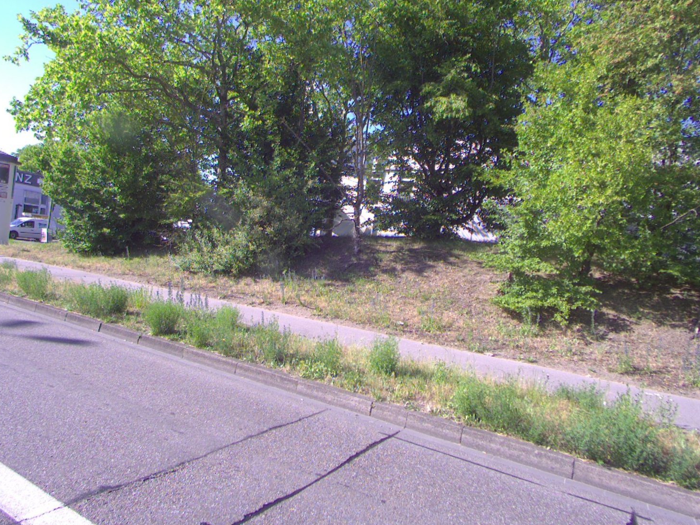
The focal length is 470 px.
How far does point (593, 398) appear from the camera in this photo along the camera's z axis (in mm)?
5840

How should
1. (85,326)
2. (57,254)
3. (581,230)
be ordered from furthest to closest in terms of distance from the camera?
(57,254) → (581,230) → (85,326)

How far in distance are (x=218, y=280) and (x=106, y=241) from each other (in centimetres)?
648

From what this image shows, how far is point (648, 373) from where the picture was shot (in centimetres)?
798

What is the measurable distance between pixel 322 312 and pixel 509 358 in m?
4.18

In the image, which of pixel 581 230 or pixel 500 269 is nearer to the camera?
pixel 581 230

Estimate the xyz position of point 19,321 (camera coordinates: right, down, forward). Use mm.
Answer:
(-5568, 950, 7632)

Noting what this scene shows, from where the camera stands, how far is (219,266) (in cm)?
1335

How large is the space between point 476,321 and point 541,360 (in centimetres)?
186

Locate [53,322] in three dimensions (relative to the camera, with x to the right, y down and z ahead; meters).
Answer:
(-5.12, 1.00, 7.87)

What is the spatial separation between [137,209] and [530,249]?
13289 millimetres

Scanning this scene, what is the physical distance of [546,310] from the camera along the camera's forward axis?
33.2 feet

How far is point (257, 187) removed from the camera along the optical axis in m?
14.7

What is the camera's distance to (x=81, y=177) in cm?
1632

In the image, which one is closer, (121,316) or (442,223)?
(121,316)

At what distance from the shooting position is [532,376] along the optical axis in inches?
295

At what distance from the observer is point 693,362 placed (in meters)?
8.38

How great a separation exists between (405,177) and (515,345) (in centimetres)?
680

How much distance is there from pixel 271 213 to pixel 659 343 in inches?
398

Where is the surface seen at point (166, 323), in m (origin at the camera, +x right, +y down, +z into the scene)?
(-2.89, 0.92, 7.24)

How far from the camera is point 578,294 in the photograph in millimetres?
9670

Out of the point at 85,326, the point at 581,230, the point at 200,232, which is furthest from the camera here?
the point at 200,232

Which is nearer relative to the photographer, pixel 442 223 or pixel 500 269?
pixel 500 269
